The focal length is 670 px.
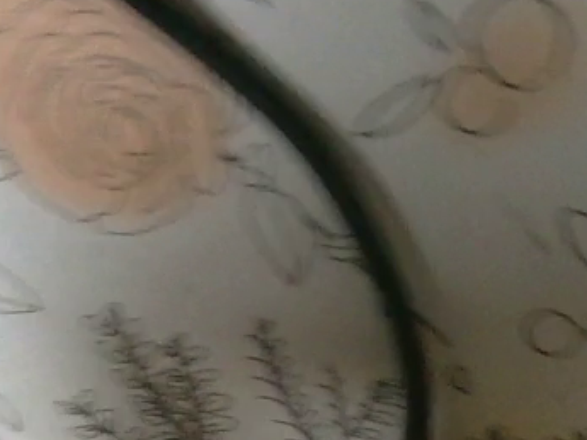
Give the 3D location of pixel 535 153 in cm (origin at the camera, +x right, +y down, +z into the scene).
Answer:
(2.3, -0.6, 6.5)

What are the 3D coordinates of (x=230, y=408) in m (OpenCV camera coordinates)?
(-0.008, 0.025, 0.085)

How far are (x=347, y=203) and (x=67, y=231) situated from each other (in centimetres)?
3.3

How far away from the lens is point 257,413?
3.35 inches

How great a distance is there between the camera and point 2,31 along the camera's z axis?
0.067 metres

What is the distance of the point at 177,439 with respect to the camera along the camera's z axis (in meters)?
0.089

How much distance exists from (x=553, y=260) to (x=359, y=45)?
3.0cm

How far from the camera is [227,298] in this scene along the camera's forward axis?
0.078 m

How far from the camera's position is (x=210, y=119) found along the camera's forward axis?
0.068m

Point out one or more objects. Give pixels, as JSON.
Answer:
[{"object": "loose black cable", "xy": [414, 372]}]

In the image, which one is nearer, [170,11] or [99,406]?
[170,11]

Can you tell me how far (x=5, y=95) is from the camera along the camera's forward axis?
0.231 feet

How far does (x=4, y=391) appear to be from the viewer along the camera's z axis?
91mm

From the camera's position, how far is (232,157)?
0.070m

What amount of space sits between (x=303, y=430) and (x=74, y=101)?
0.049m

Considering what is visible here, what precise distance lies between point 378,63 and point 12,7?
36 mm

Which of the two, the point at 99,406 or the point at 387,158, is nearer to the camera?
the point at 387,158
